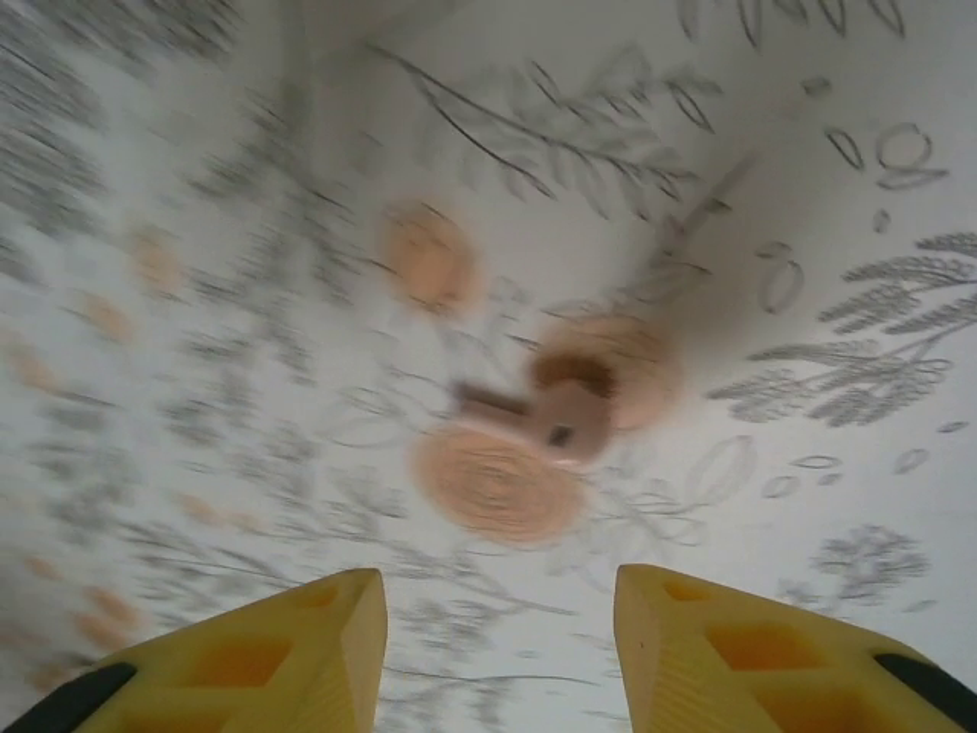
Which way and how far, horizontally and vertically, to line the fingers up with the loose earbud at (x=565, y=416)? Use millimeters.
12 right and 18 up
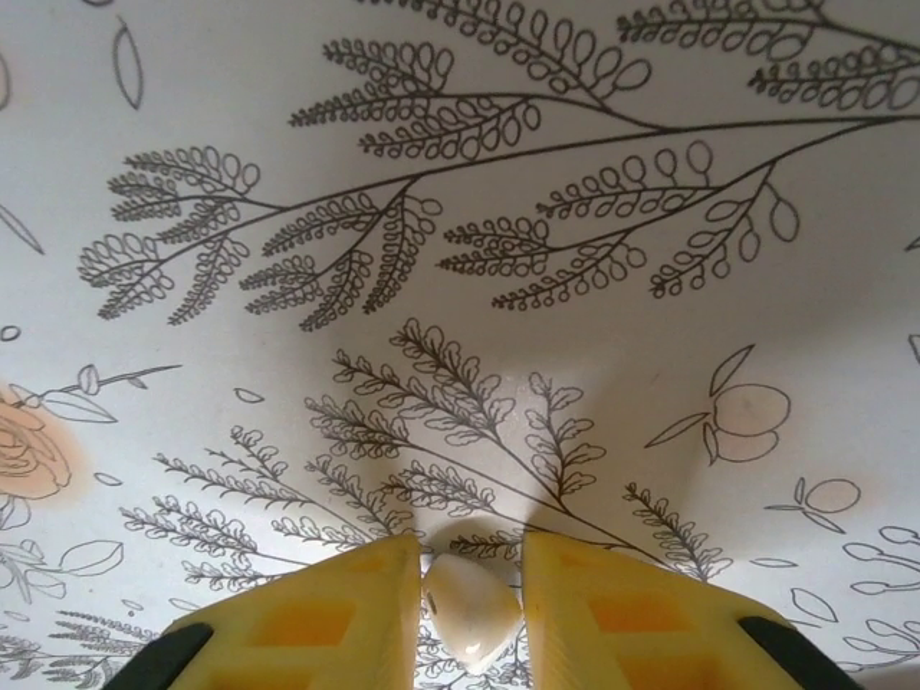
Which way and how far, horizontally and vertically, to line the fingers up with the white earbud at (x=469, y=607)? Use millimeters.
0 left and 4 down
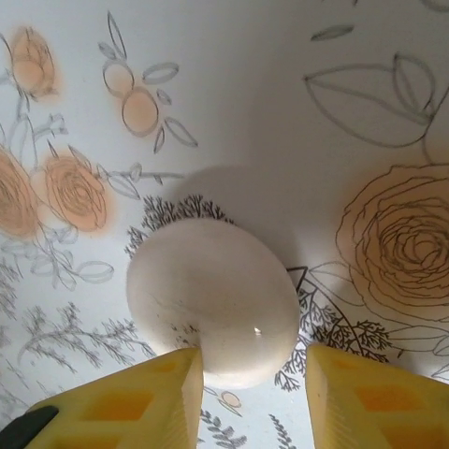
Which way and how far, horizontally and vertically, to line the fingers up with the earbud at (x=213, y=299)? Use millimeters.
10 left and 19 up
